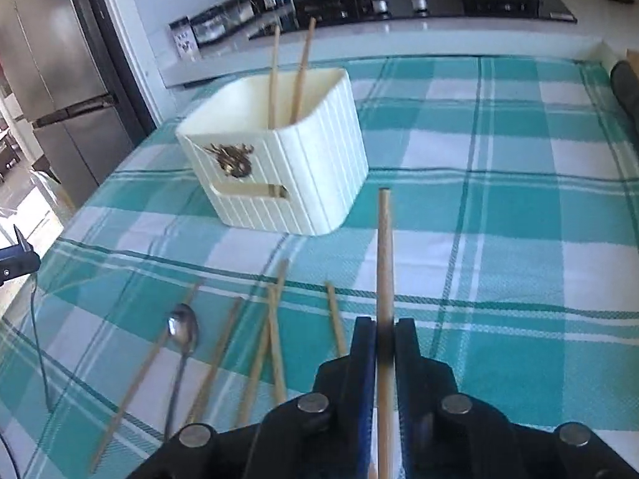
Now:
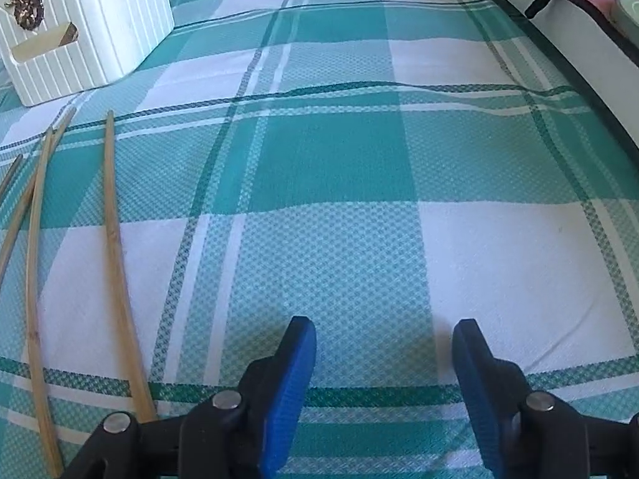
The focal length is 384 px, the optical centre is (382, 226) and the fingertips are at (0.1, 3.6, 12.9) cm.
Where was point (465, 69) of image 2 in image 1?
[617, 289]
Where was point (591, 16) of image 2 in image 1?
out of view
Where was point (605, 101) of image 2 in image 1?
out of view
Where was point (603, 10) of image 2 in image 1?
out of view
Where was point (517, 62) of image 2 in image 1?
out of view
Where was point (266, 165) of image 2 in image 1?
[469, 383]
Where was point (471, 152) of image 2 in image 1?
[604, 386]
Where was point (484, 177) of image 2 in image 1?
[607, 411]
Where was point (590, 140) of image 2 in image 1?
out of view
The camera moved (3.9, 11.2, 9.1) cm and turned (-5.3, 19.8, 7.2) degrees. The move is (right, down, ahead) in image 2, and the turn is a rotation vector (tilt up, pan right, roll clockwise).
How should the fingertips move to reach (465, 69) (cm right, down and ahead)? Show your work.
In image 1: (617, 289)
Lens distortion: too large to triangulate
Depth by eye: about 23.9 cm
Right of the camera: about 5.6 cm
Down from the camera: about -10.6 cm
From the fingertips = (right, down, depth) - fingertips = (5.6, -10.6, 23.9) - (0.1, 3.6, 12.9) = (5.5, -14.2, 11.0) cm
Between the fingers? no
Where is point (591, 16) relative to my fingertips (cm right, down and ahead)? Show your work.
In image 1: out of view, so can't triangulate
Depth by eye: about 17.9 cm
Right of the camera: about 12.6 cm
Down from the camera: about -12.6 cm
From the fingertips = (right, down, depth) - fingertips = (12.6, -12.6, 17.9) - (0.1, 3.6, 12.9) = (12.5, -16.2, 5.0) cm
Between the fingers? no
